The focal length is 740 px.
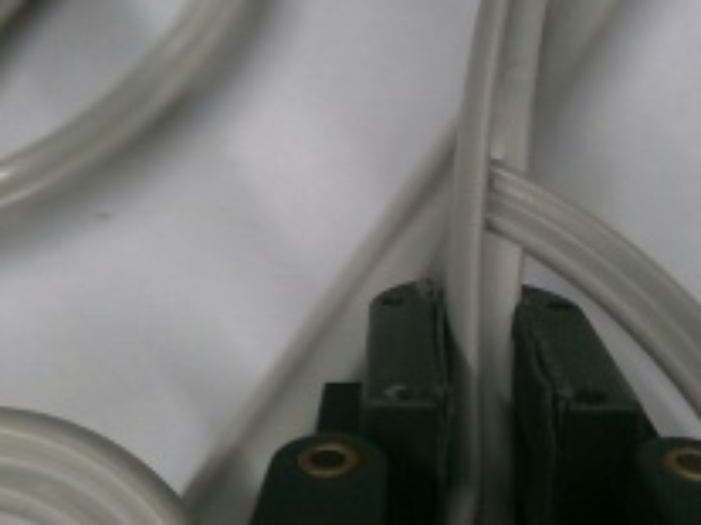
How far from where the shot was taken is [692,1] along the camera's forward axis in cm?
14.8

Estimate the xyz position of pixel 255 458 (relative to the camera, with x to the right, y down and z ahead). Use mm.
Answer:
(-13, 27, 101)

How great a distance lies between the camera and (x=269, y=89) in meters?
0.148

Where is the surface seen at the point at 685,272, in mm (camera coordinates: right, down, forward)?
(61, 2, 129)

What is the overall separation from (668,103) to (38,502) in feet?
0.421

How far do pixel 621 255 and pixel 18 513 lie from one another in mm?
89

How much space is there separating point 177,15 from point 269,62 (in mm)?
23

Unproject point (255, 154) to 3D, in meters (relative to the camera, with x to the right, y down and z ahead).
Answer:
(-0.018, -0.021, 0.143)

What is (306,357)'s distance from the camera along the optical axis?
11.3cm

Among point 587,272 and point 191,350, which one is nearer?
point 587,272

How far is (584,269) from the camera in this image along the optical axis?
10.0cm

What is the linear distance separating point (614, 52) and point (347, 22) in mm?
54

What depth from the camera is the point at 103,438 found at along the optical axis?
0.387 feet

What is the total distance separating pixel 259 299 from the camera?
133 mm

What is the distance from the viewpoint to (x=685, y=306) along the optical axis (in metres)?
0.100

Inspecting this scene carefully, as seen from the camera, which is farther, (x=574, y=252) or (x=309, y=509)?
(x=574, y=252)

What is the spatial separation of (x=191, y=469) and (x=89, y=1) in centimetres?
10.3

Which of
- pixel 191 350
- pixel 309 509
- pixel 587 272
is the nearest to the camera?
pixel 309 509

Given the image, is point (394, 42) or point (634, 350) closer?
point (634, 350)

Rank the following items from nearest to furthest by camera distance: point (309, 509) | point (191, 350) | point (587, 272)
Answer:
point (309, 509) → point (587, 272) → point (191, 350)

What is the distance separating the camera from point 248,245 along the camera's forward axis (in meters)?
0.137

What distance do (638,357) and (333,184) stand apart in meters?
0.064

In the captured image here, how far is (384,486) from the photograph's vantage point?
0.063 m
